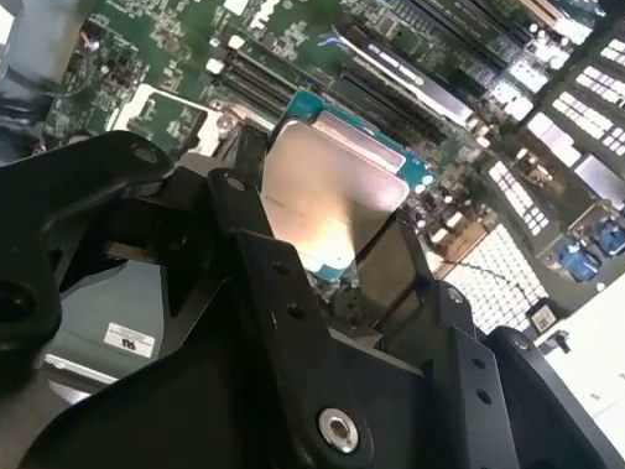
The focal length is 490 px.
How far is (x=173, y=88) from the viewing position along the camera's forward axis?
329 mm

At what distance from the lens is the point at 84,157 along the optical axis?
92 mm

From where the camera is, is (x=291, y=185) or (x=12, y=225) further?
(x=291, y=185)

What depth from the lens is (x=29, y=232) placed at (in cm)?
7.2

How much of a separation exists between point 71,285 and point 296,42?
0.868ft

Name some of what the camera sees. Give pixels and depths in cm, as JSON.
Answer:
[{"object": "cpu", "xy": [331, 189], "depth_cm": 14.1}]

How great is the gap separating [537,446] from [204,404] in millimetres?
68

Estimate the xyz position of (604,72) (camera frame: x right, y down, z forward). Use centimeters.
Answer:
(18.3, -10.2, 30.2)

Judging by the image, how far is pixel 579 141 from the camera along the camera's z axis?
0.974ft

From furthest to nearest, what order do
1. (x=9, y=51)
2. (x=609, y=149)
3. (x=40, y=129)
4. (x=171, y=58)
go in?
(x=40, y=129)
(x=171, y=58)
(x=609, y=149)
(x=9, y=51)

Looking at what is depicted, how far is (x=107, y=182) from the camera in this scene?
0.294 feet

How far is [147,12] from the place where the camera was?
0.989 ft

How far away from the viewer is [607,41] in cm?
31.1

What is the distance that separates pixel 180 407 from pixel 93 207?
4.1 cm

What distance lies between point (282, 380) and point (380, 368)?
1.10 inches

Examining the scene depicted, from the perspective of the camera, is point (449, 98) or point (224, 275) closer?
point (224, 275)

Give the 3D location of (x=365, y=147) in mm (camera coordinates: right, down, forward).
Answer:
(15, -24, 134)

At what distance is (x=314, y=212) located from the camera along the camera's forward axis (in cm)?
14.5
